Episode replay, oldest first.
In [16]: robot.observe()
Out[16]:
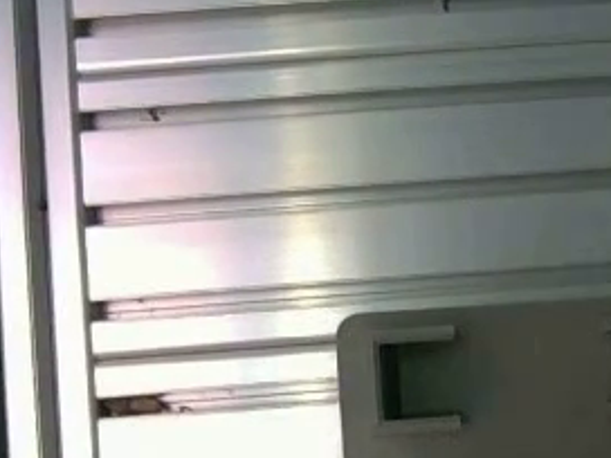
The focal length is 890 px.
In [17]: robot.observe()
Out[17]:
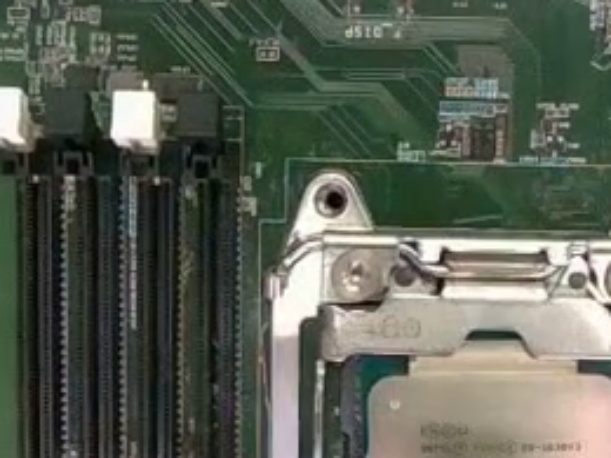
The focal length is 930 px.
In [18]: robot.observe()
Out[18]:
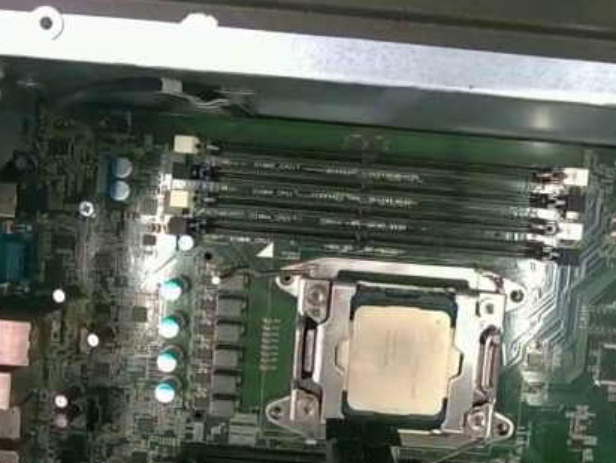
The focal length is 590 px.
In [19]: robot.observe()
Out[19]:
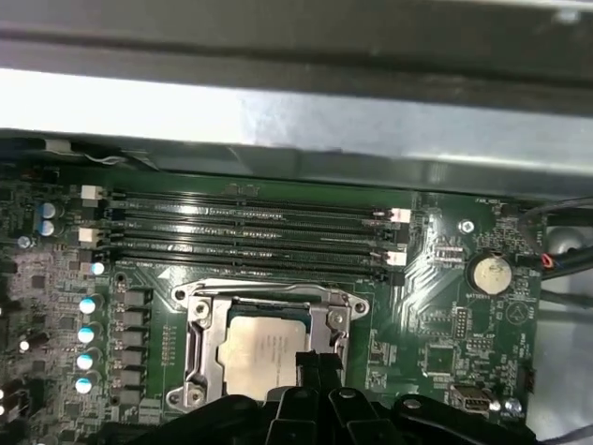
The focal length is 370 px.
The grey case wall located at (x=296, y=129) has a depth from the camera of 4.5 cm.
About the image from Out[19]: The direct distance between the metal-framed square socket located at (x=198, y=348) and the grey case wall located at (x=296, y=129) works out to 17.5 cm.
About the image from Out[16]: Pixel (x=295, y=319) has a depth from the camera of 37.1 cm.
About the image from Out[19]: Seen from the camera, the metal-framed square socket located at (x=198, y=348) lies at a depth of 19.3 cm.
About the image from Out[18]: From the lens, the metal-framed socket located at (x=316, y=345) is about 24.2 cm away.
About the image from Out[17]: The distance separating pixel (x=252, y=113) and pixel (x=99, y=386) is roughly 5.5 cm.
